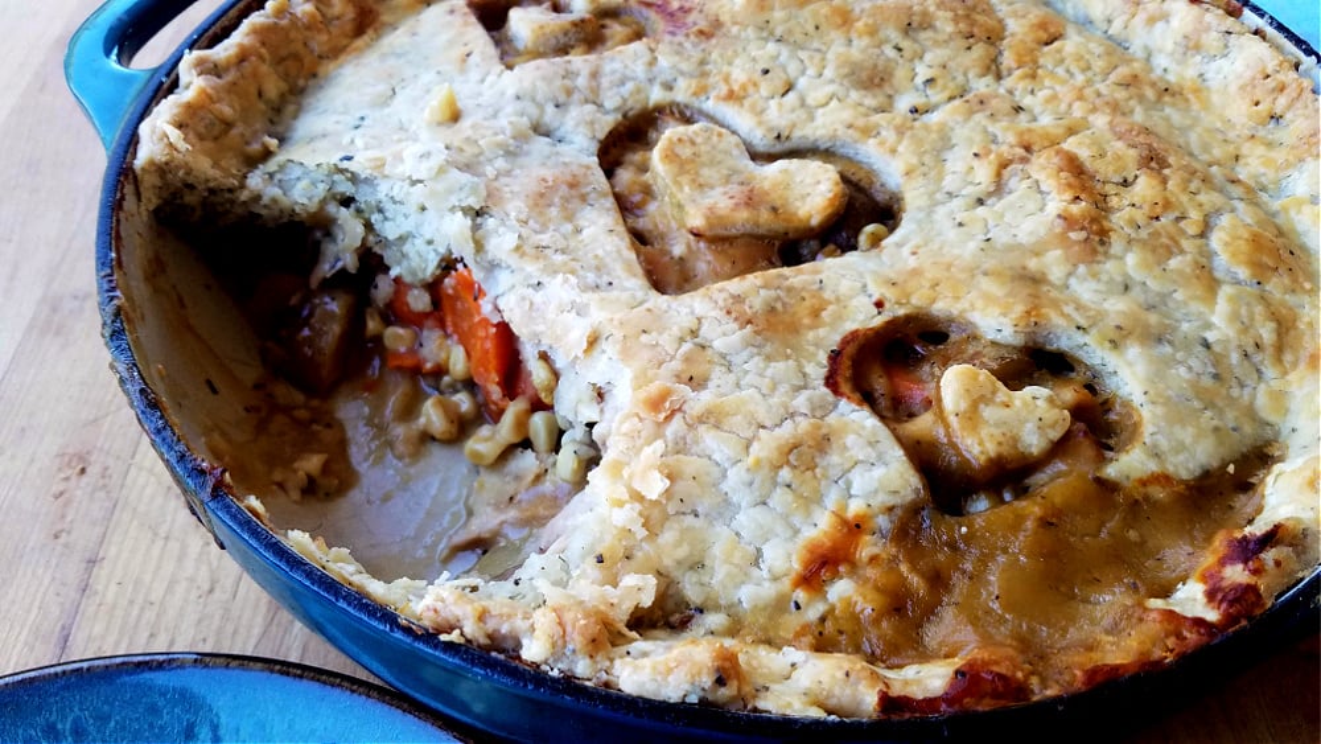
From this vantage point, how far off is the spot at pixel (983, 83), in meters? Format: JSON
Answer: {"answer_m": 0.378}
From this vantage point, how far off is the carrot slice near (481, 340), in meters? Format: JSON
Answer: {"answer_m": 0.375}
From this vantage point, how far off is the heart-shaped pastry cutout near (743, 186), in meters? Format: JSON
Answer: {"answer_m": 0.357}
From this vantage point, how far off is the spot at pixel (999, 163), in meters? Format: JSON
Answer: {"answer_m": 0.358}
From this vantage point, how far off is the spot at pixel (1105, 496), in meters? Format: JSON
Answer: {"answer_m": 0.313}
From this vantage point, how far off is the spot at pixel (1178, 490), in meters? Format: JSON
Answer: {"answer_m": 0.315}
